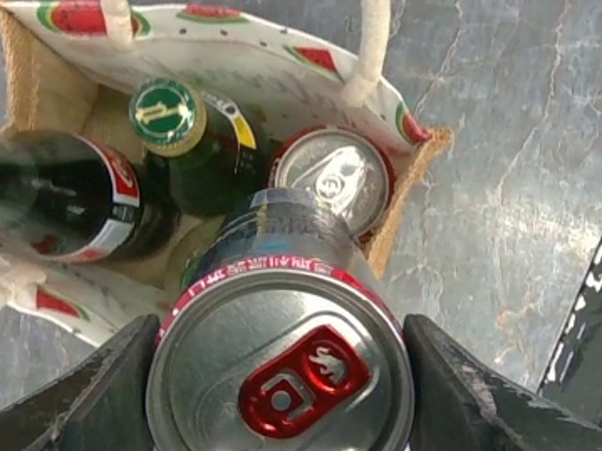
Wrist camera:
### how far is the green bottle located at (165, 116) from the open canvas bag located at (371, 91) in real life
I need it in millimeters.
91

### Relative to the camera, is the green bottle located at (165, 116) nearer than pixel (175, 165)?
yes

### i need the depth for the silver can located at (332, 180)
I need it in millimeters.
306

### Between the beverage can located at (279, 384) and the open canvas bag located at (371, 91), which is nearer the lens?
beverage can

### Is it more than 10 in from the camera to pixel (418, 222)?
yes

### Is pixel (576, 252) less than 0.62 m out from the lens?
yes

